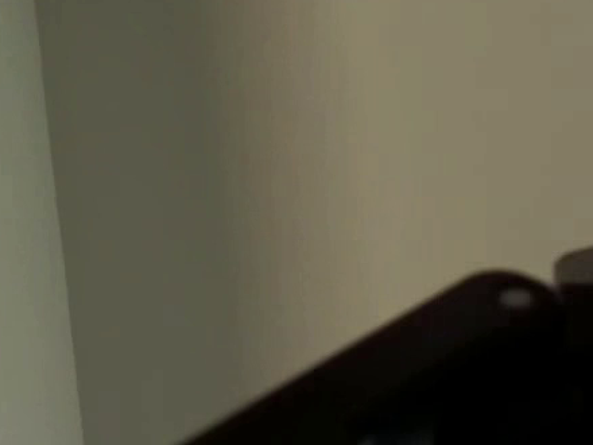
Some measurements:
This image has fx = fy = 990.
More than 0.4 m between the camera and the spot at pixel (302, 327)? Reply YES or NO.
YES

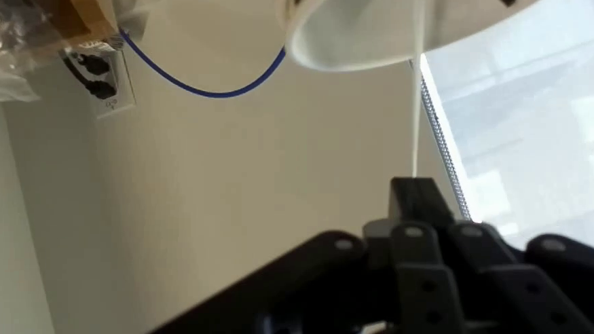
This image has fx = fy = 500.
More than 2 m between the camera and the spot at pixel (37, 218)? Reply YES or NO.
NO

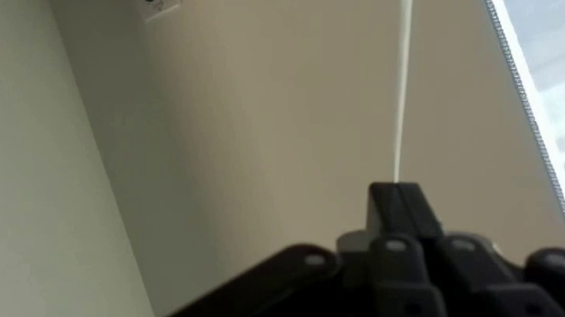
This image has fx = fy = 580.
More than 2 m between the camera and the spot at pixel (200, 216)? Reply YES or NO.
NO

